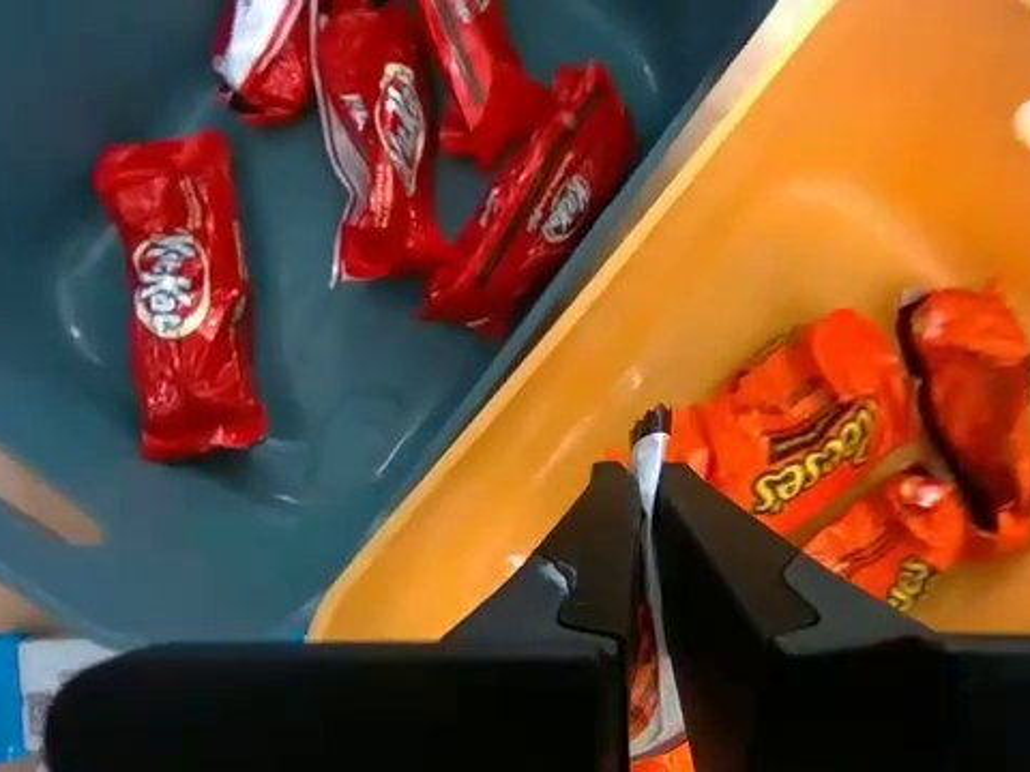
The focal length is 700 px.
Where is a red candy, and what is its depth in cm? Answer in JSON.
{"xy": [162, 181], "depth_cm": 18.9}
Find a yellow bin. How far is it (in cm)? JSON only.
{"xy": [883, 181], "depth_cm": 19.6}
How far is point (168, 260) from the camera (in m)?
0.183
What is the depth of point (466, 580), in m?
0.192
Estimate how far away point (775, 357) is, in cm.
19.5
